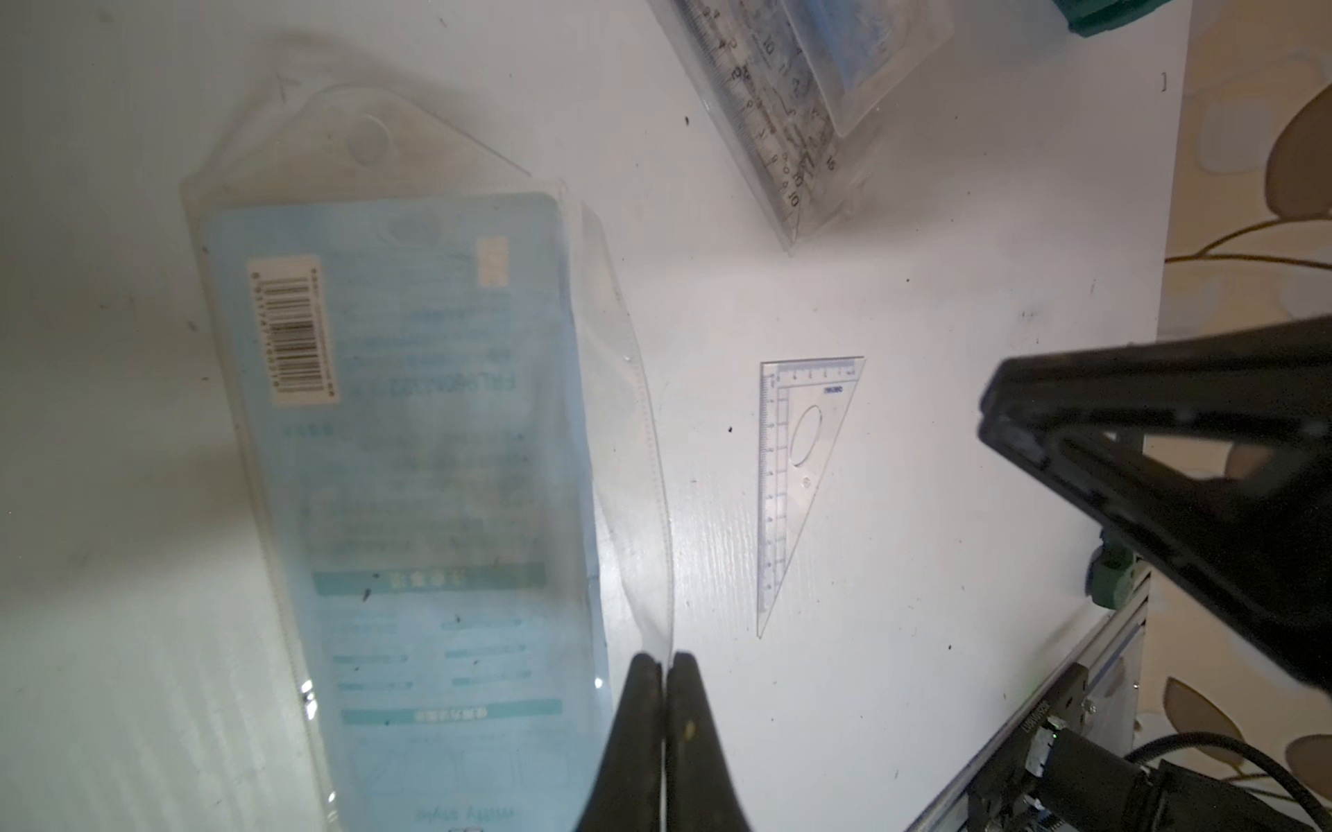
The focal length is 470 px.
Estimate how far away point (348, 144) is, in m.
0.11
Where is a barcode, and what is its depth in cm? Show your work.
Pixel: (284, 281)
Edge pixels: (261, 336), (327, 327)
Size in the image = √((327 − 261)² + (336 − 327)²) = 67 px
Real size ≈ 1.5 cm
Depth = focal length × real size / size in the image = 470 × 1.5 / 67 = 10.5 cm
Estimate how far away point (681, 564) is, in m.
0.19
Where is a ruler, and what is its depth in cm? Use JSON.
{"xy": [756, 82], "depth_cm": 17.4}
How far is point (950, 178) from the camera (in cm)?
24.8
